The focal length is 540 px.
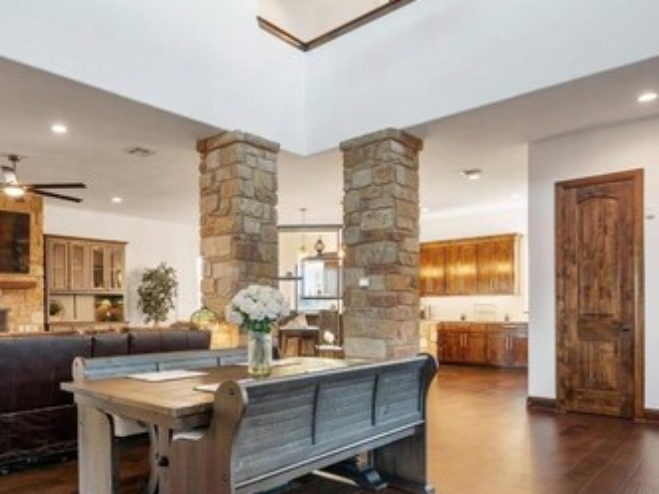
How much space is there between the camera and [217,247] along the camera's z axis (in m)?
5.20

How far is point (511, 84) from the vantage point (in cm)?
477

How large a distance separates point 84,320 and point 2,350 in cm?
595

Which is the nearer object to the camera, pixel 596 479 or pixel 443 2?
pixel 596 479

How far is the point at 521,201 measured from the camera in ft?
31.9

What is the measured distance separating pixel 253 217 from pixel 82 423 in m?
2.78

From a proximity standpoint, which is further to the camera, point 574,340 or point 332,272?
point 332,272

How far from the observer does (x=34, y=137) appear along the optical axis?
5262 millimetres

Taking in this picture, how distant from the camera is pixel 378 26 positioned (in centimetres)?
556

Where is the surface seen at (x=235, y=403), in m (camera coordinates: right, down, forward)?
(-0.36, 0.59, 1.94)

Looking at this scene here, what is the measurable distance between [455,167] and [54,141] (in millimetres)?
4744

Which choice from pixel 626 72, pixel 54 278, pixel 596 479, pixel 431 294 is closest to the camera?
pixel 596 479

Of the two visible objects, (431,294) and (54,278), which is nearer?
(54,278)

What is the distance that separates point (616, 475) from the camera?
3686mm

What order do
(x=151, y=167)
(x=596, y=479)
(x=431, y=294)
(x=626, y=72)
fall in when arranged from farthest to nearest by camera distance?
(x=431, y=294)
(x=151, y=167)
(x=626, y=72)
(x=596, y=479)

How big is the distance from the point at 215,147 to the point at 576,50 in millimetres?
3096

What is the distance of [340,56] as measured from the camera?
5.84 m

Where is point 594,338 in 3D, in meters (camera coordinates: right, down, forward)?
(2.58, 0.95, 5.71)

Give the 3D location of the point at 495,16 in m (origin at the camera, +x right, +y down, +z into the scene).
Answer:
(1.30, -1.85, 4.90)

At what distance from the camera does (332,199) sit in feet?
29.3

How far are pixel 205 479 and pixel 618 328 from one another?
4827mm

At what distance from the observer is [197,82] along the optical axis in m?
4.84

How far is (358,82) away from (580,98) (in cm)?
196
